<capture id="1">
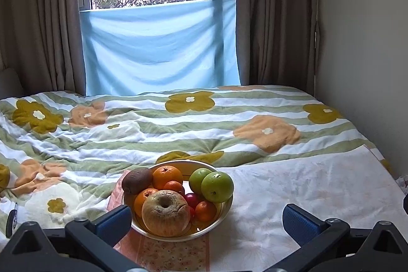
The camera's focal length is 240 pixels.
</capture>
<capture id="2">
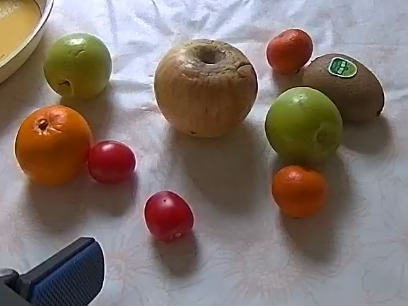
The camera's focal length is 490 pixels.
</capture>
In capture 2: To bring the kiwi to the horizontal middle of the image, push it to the left.
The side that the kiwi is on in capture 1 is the left.
